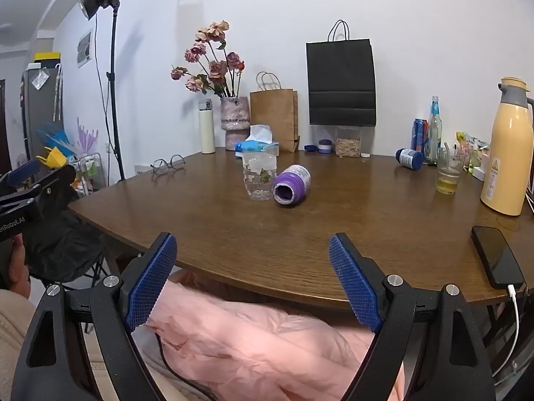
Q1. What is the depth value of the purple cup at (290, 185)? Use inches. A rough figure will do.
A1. 16 in.

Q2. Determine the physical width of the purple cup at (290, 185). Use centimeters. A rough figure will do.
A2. 7 cm.

